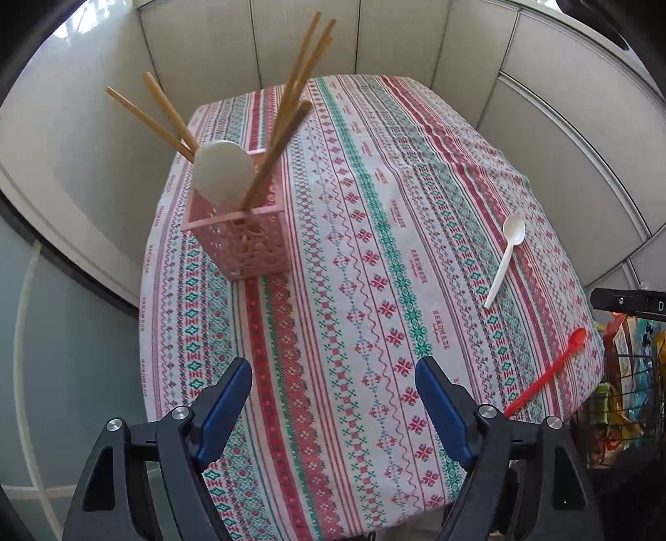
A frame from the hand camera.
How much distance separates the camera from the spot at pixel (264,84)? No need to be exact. 76 centimeters
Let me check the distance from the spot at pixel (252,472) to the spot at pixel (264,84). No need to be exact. 119 centimeters
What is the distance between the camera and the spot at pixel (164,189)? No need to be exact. 31 centimeters
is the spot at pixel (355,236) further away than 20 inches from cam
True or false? false
